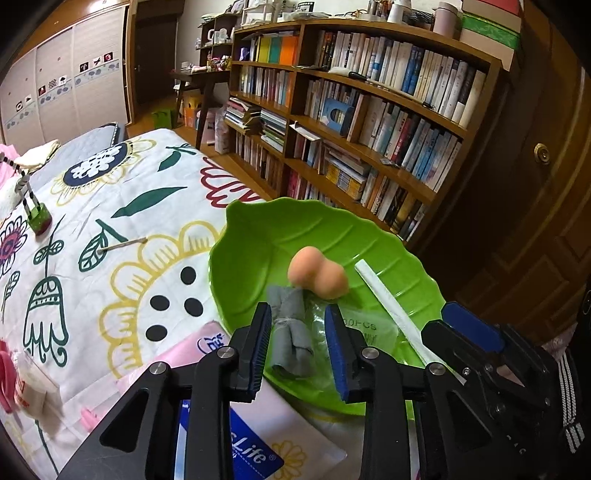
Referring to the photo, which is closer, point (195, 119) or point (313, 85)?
point (313, 85)

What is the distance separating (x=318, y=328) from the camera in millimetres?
171

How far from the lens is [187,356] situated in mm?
112

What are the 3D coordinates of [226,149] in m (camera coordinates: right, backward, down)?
(-0.590, -1.720, -0.850)

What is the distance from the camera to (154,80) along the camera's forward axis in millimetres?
2789

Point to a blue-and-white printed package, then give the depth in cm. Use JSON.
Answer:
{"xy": [255, 443], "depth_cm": 8.7}

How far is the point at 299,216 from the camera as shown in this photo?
0.231 meters

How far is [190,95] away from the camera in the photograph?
77.32 inches

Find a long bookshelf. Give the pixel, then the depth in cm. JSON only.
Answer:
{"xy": [369, 122], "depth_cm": 73.4}

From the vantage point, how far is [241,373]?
6.9 centimetres

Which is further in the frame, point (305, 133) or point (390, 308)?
point (305, 133)

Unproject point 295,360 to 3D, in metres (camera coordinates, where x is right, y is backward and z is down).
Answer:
(0.000, -0.138, 0.073)

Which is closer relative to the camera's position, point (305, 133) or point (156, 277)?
point (156, 277)

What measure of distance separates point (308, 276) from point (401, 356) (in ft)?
0.378

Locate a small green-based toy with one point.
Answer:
(38,218)

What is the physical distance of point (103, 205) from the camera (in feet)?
0.763

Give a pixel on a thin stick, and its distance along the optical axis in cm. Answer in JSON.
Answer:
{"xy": [123, 244], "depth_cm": 20.4}

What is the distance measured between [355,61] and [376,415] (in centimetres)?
100.1

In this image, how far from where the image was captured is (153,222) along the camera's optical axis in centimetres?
23.2

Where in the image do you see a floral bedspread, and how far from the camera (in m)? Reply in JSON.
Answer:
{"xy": [122, 221], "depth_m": 0.223}

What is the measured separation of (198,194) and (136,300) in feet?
0.528

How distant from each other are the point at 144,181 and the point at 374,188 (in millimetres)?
816
